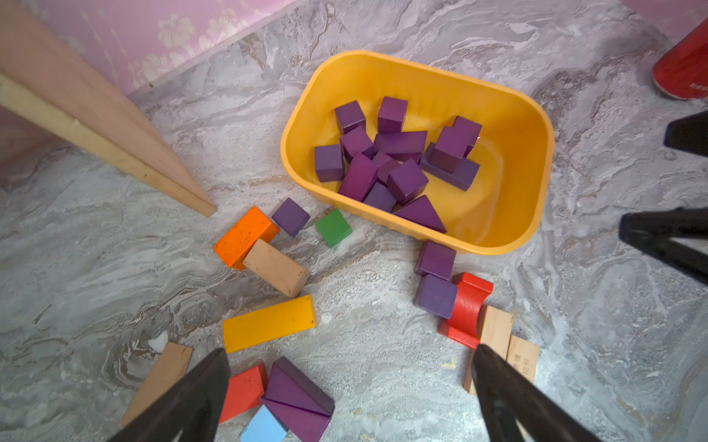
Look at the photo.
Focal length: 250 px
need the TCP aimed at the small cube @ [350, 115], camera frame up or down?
Up, as the camera sees it.
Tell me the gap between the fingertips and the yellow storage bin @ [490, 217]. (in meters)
0.237 m in a straight line.
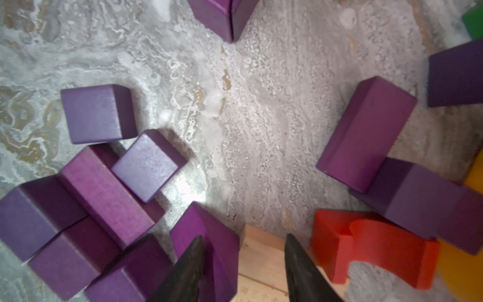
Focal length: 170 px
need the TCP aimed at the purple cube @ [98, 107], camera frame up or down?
Up, as the camera sees it.
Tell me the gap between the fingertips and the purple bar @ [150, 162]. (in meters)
0.069 m in a straight line.
